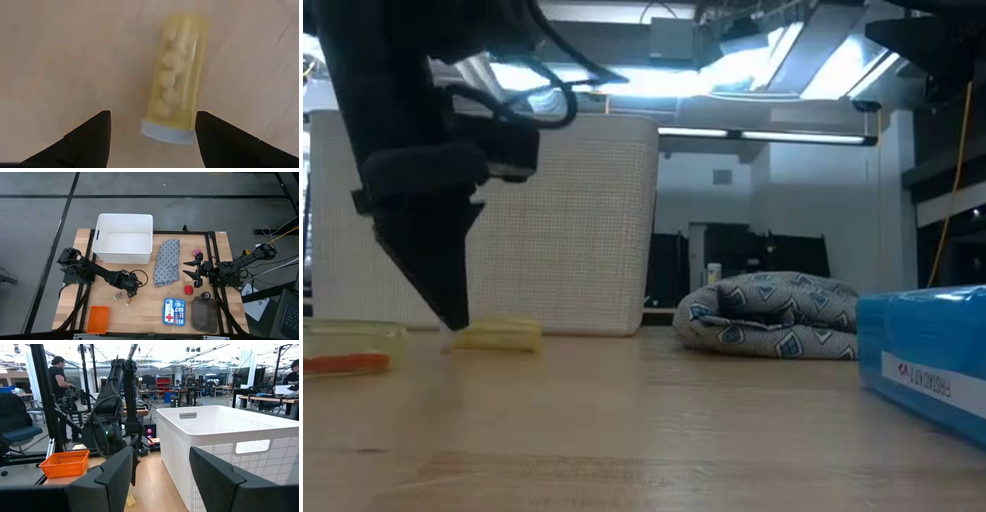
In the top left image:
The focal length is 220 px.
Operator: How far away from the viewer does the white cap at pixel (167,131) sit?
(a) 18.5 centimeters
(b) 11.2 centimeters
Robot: b
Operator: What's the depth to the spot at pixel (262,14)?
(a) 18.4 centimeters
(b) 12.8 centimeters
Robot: b
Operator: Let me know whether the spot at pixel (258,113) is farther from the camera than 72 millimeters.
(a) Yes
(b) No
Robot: a
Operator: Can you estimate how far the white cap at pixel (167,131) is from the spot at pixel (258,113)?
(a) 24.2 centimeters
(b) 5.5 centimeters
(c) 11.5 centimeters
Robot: b
